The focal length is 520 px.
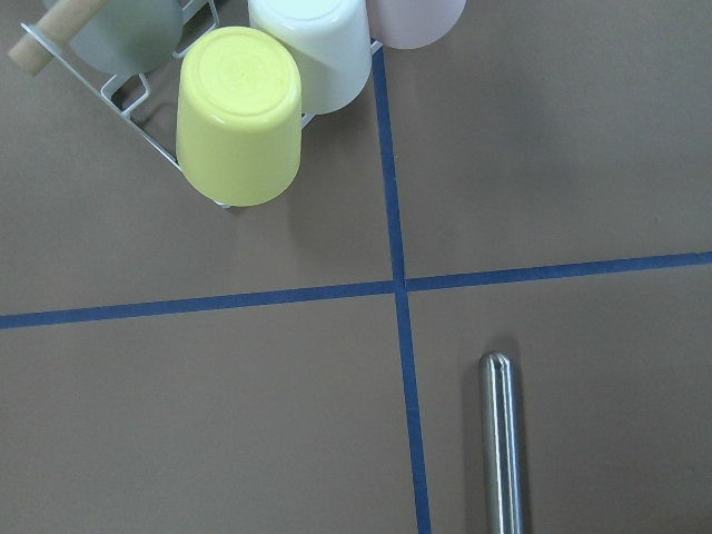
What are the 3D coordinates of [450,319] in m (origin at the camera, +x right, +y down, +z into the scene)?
(0.071, 0.038, 0.395)

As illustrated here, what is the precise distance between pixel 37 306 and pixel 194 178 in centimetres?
19.3

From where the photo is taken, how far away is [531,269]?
0.399 meters

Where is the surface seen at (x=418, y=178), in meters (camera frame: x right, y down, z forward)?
(0.048, -0.071, 0.403)

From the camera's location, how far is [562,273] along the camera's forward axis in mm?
399

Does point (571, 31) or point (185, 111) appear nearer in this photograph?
point (185, 111)

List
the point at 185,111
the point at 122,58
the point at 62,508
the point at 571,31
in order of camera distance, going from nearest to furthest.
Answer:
the point at 185,111, the point at 122,58, the point at 62,508, the point at 571,31

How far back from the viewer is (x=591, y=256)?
1.311 ft

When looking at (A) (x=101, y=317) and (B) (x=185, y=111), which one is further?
(A) (x=101, y=317)

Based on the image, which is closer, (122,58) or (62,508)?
(122,58)

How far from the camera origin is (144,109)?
0.404 metres

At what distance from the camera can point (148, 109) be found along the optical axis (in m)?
0.404

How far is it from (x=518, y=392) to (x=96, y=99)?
1.306 feet

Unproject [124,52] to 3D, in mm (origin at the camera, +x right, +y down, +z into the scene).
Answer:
(-140, -131, 311)

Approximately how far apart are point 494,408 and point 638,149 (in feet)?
0.762

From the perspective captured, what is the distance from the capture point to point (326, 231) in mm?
399

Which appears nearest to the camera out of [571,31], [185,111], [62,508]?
[185,111]

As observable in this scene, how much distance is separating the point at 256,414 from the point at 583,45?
0.386 m

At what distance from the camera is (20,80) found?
0.406 meters

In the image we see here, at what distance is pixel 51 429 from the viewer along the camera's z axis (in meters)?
0.386

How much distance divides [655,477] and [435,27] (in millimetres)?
360

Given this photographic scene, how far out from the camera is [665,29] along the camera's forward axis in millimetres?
414

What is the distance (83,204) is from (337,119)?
20.7 centimetres
